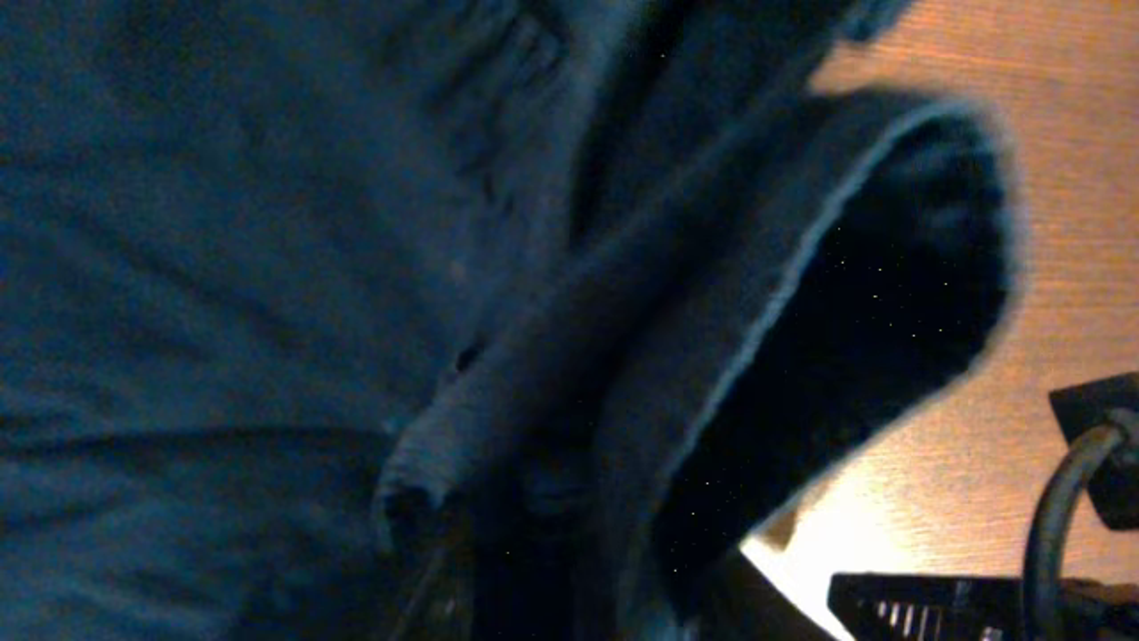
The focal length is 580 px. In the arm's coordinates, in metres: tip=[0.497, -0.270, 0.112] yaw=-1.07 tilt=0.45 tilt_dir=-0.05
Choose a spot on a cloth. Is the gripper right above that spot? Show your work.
Cloth: at (445, 251)
Spot straight below the gripper: (484, 384)
Error right in the picture ≈ -0.015 m
Error up in the picture ≈ 0.050 m
Picture right, in the arm's axes = (cos(yaw), sin(yaw)) = (cos(-1.07), sin(-1.07)) = (0.480, -0.877)
Picture up, in the arm's axes = (-sin(yaw), cos(yaw)) = (0.877, 0.480)
Move = error right × picture right + error up × picture up = -0.015 × (0.480, -0.877) + 0.050 × (0.877, 0.480) = (0.037, 0.037) m
Target = tip + move = (0.497, -0.270) + (0.037, 0.037) = (0.534, -0.233) m
Length of the move = √(0.037² + 0.037²) = 0.052 m
Lined up (within 0.02 m)? 0.052 ≥ 0.02, so no
